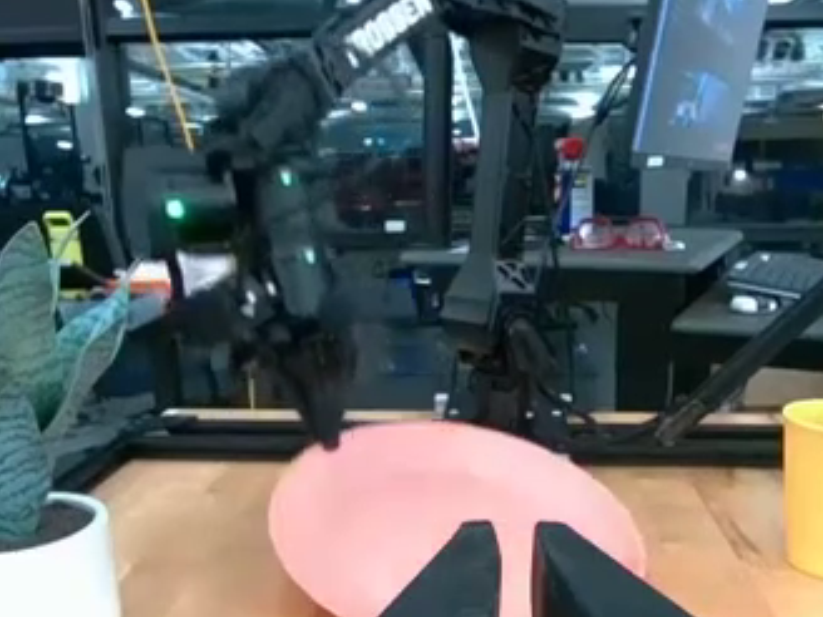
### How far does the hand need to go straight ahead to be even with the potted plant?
approximately 29.8 centimetres

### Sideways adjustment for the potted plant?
24.5 centimetres left

